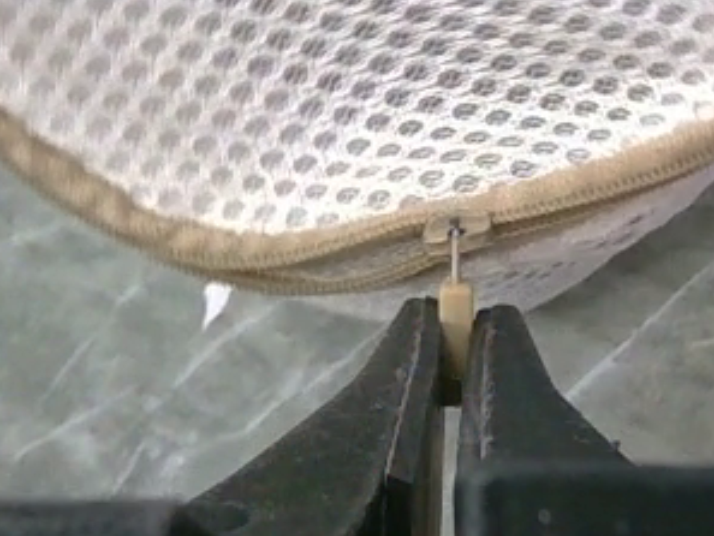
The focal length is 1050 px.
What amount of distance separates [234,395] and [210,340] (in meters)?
0.020

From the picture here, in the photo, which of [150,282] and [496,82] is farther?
[150,282]

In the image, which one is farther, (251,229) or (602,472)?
(251,229)

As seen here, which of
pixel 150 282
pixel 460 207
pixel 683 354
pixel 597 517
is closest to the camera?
pixel 597 517

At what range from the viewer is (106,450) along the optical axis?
13.75 inches

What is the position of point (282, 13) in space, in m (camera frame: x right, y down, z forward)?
(-0.010, -0.035, 0.143)

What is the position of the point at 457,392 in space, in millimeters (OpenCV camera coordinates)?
(12, 14, 118)

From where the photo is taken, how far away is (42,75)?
14.7 centimetres

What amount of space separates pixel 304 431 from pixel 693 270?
0.205 metres

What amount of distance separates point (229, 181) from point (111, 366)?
22.2 cm

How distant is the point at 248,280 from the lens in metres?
0.147

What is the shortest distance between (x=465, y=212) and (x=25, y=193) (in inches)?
11.12

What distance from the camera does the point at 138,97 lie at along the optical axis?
14.6cm

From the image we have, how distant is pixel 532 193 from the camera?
0.138 m

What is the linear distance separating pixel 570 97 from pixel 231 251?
51mm

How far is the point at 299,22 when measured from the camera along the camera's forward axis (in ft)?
0.471

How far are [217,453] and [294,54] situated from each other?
8.25 inches

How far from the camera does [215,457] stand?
33.2 centimetres

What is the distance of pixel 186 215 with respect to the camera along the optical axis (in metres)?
0.147

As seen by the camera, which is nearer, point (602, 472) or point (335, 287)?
point (602, 472)

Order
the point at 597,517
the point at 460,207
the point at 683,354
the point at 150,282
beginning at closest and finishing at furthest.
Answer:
the point at 597,517 → the point at 460,207 → the point at 683,354 → the point at 150,282

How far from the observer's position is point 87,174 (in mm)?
147

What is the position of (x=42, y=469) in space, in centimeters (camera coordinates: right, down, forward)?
(-10.0, 6.4, 35.8)
